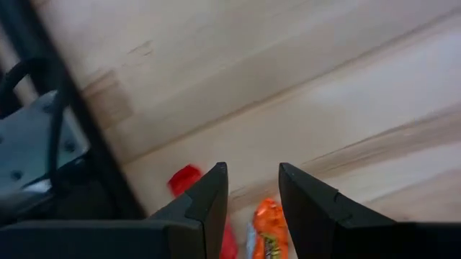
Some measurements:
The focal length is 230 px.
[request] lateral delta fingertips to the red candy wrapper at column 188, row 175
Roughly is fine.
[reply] left 46 millimetres
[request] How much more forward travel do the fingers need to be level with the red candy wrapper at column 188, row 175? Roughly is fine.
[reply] 70 millimetres
